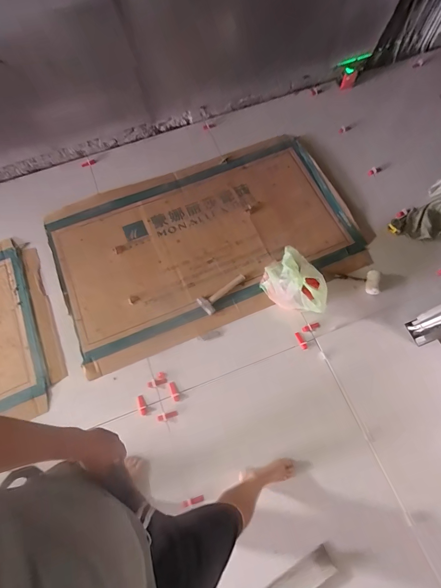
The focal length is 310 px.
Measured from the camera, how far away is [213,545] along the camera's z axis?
741 millimetres

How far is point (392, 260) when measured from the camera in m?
1.562

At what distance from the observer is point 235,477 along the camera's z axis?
1272 mm

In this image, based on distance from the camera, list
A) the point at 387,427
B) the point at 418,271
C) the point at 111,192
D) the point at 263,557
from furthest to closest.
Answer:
the point at 111,192 → the point at 418,271 → the point at 387,427 → the point at 263,557

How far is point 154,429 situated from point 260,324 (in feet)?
2.108

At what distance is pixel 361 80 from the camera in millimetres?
2039

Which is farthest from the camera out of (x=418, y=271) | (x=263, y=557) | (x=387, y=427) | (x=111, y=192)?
(x=111, y=192)

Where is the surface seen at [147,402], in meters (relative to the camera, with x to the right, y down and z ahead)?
(-0.313, 0.464, 1.320)

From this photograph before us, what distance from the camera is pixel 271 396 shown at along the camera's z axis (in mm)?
1357

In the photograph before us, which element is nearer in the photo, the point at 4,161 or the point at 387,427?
the point at 387,427

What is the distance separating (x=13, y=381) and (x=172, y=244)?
95.9 cm

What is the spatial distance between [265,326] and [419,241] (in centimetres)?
94.0

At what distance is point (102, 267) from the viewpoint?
152.9 cm

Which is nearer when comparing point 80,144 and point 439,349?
point 439,349

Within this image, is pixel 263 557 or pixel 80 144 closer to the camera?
pixel 263 557

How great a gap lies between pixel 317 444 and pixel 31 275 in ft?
5.015

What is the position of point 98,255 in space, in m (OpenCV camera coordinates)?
(-0.616, -0.195, 1.554)

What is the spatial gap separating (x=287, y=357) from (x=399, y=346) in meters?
0.504

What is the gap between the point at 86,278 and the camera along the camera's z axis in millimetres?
1526

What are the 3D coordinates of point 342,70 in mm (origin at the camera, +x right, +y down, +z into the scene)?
(781, -1433, 1977)

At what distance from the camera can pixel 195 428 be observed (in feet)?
4.309

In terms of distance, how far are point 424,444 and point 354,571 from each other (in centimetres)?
53.3

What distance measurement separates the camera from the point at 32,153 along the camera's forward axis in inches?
61.96
